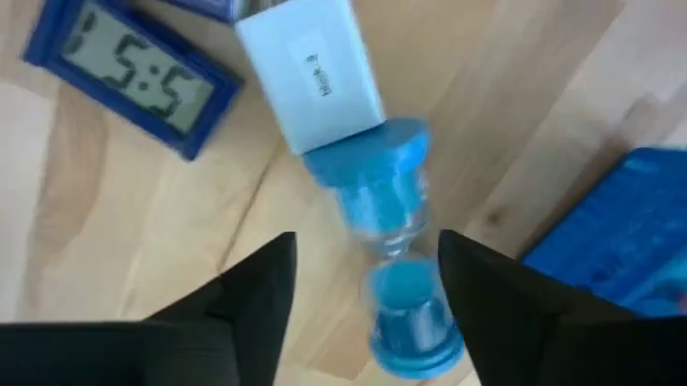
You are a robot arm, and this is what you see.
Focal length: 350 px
* **camera distance difference the point at 31,302 vs the point at 130,134 (centimeters):** 3.2
* **camera distance difference the point at 145,307 vs the point at 145,197 (centimeters):** 2.3
* **camera distance difference the point at 32,231 vs the point at 290,68 (centimeters):** 4.6
